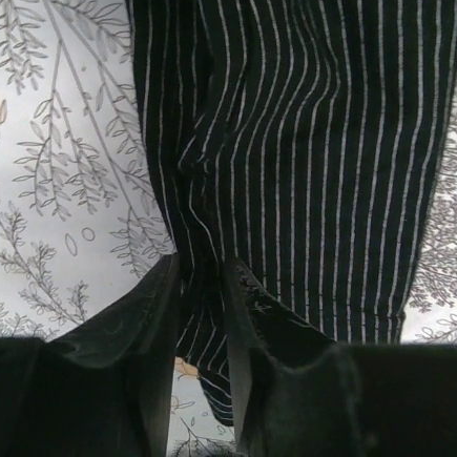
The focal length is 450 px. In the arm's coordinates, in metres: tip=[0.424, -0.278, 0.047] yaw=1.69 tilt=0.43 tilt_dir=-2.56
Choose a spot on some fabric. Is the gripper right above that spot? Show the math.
Fabric: at (298, 46)
Spot straight below the gripper: (215, 226)
Gap right in the image ≈ 0.025 m
Gap up in the image ≈ 0.065 m
Image right, in the arm's axes = (cos(yaw), sin(yaw)) = (cos(1.69), sin(1.69)) = (-0.119, 0.993)
Image up, in the arm's axes = (-sin(yaw), cos(yaw)) = (-0.993, -0.119)
Move = gap right * image right + gap up * image up = 0.025 * (-0.119, 0.993) + 0.065 * (-0.993, -0.119) = (-0.068, 0.017) m
Goal = tip + move = (0.424, -0.278) + (-0.068, 0.017) = (0.356, -0.261) m
Length of the move = sqrt((-0.068)^2 + 0.017^2) = 0.070 m
Lined up (within 0.02 m)? 0.070 >= 0.02, so no
